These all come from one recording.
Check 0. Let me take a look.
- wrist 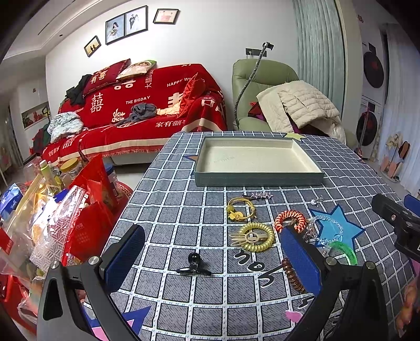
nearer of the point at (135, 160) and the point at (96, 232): The point at (96, 232)
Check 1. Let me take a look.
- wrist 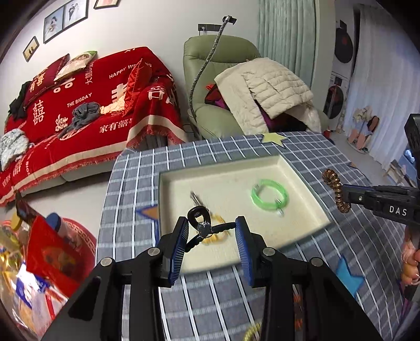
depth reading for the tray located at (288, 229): 10 inches
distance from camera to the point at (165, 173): 13 inches
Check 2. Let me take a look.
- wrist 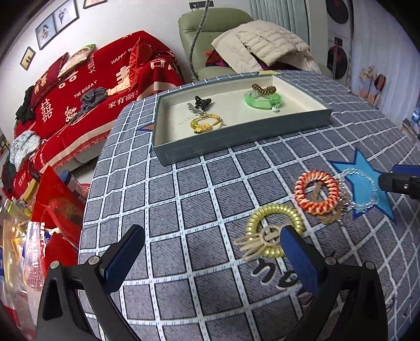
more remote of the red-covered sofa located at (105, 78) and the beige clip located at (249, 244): The red-covered sofa
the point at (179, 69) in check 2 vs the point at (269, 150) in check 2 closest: The point at (269, 150) in check 2
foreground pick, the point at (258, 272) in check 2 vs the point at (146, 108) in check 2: The point at (258, 272) in check 2
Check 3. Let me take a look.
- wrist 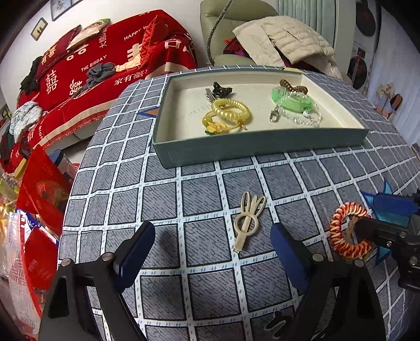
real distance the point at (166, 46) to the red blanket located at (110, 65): 27 inches
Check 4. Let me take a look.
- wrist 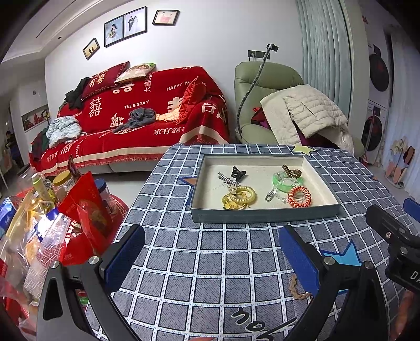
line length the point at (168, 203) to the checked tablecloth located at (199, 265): 6 inches
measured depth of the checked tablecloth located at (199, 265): 8 inches
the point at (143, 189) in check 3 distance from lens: 6 inches
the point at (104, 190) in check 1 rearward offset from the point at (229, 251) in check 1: 31 inches
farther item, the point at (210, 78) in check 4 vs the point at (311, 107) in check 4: The point at (210, 78) in check 4
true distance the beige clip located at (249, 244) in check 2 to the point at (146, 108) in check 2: 16 inches
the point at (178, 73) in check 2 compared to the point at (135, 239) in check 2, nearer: The point at (135, 239) in check 2
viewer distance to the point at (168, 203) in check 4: 13 inches
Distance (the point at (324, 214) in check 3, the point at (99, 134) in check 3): 13 inches
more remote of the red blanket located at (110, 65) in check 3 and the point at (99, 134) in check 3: The red blanket located at (110, 65) in check 3
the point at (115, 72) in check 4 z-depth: 53 inches
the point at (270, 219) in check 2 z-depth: 6 inches
